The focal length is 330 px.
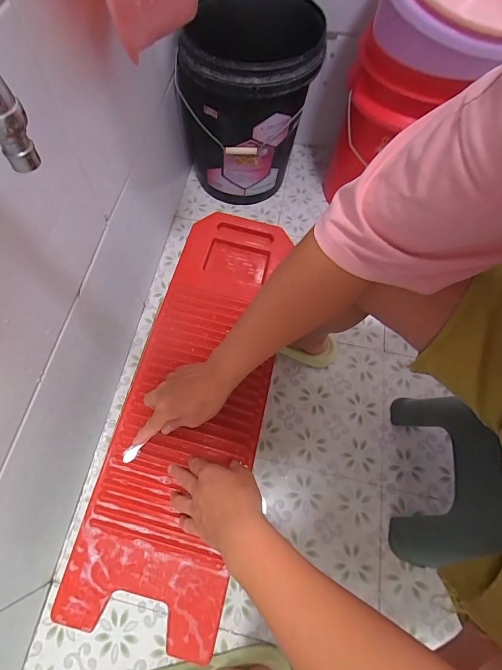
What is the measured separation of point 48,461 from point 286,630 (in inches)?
23.65

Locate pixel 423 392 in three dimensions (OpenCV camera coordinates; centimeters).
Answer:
(38.4, 13.3, 81.3)

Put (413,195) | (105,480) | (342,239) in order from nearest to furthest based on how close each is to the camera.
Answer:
(413,195), (342,239), (105,480)

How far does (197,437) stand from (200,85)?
743 mm

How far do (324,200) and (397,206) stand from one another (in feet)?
2.850

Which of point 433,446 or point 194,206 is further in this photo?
point 194,206

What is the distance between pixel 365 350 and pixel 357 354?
24 mm

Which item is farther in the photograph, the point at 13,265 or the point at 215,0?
the point at 215,0

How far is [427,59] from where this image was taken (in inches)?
24.56

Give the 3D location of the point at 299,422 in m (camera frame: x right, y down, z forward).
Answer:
(0.101, 0.197, 0.757)

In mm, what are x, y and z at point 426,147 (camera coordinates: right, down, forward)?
(108, -118, 227)

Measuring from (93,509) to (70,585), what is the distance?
8.6 centimetres

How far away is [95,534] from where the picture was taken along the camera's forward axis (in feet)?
1.279

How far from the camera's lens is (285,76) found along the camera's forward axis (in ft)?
2.254

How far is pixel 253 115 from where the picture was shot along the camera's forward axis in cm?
75.3

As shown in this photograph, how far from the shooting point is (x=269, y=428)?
0.741 meters

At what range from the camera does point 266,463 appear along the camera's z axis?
710 millimetres

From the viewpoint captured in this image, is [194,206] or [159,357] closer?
[159,357]

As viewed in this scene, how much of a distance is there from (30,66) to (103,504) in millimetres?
517

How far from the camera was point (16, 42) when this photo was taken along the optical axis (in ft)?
1.009

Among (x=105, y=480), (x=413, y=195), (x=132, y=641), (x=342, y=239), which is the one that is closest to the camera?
(x=413, y=195)

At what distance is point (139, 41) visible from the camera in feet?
1.276

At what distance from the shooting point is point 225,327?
1.737ft
